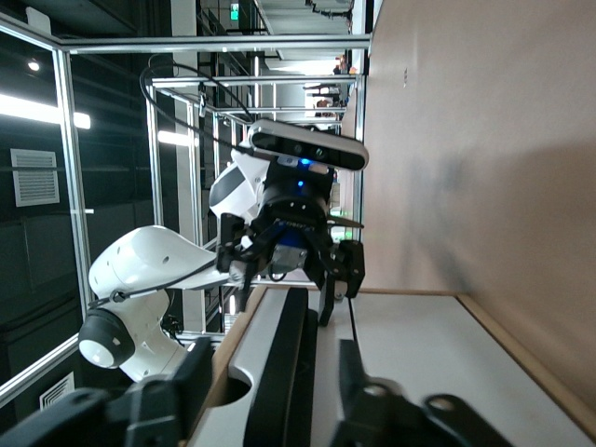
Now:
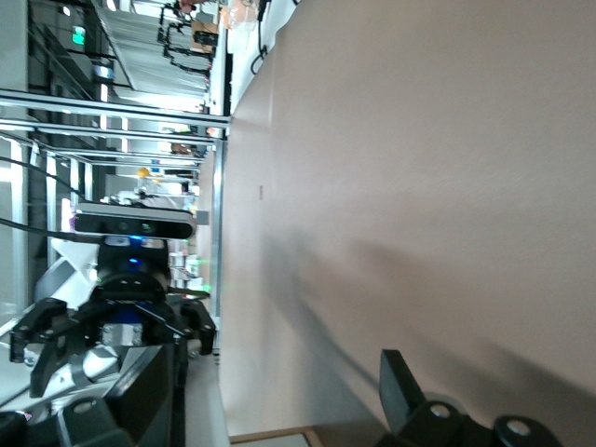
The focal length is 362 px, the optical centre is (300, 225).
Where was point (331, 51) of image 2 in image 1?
out of view
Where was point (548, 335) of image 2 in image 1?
out of view
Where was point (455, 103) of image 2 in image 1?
out of view
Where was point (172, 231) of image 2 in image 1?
moved
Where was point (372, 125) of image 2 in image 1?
out of view
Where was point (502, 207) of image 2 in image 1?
out of view
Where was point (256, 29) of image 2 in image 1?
out of view
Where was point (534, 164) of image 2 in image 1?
out of view
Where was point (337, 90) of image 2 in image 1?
out of view
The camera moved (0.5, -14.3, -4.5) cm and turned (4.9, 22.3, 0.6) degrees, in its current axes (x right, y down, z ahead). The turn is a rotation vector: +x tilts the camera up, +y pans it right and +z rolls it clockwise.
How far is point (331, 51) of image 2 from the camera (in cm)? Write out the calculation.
In image 1: out of view, so can't triangulate
Depth by eye ≈ 38.4 cm
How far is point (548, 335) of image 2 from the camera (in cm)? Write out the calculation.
In image 1: out of view, so can't triangulate
Depth by eye ≈ 14.8 cm
